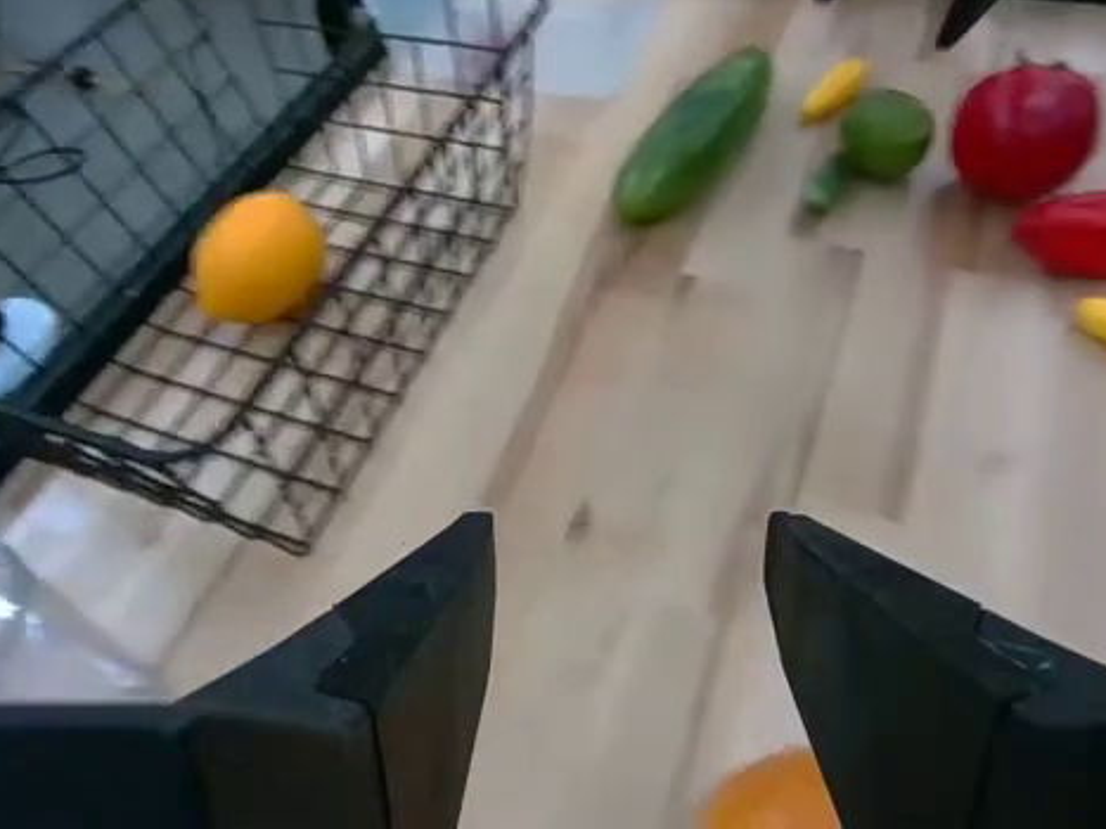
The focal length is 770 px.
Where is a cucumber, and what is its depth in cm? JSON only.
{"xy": [685, 152], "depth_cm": 42.2}
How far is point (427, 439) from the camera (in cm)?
36.8
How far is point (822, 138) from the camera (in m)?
0.464
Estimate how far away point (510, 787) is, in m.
0.277
